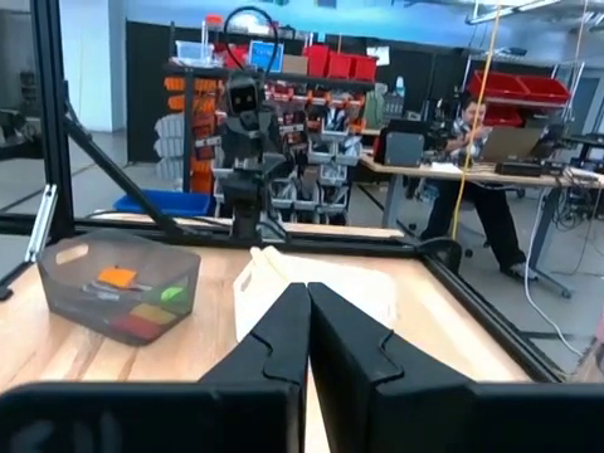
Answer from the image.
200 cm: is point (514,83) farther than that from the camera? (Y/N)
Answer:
Y
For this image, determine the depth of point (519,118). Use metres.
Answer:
4.235 m, roughly.
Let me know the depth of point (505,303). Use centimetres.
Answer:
Depth: 251.5 cm.
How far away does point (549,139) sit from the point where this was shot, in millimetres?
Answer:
2946 mm or so.
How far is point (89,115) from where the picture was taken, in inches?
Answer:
About 169.5 in from the camera.
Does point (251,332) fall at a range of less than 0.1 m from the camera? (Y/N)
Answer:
Y
